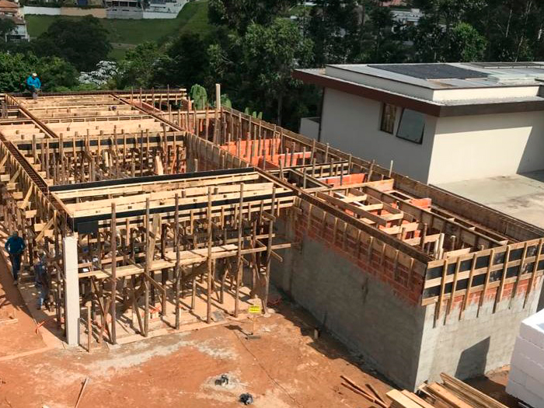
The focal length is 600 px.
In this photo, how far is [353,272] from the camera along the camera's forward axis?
15586 mm

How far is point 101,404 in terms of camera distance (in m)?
12.8

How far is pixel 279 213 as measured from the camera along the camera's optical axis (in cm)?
1786

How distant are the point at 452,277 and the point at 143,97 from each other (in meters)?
23.2

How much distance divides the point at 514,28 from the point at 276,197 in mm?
32071

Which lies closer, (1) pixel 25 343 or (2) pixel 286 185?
(1) pixel 25 343

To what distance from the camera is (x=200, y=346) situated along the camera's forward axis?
50.2 feet

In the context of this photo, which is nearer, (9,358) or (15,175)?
(9,358)

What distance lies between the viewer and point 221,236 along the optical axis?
1767 centimetres

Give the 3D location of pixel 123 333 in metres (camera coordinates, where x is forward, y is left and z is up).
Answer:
(15.59, 3.89, -3.37)

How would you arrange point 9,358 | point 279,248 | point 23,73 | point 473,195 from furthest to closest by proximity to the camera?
point 23,73 > point 473,195 > point 279,248 > point 9,358

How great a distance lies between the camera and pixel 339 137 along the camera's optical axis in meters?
27.9

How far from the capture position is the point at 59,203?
48.4ft

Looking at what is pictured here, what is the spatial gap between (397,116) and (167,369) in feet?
48.9

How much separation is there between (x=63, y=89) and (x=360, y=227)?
42304 mm

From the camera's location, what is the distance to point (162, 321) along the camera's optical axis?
1625 cm

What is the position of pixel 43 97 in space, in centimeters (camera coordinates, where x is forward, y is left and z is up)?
(2958, 1134, 528)

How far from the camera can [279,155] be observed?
77.0ft

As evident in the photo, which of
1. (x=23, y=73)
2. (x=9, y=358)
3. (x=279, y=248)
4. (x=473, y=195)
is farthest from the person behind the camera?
(x=23, y=73)

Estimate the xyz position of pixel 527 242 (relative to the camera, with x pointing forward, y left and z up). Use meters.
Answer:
(14.11, -6.04, -0.92)

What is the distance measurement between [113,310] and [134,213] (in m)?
2.46

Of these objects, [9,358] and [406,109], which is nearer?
[9,358]

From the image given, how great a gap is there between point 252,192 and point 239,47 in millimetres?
28068
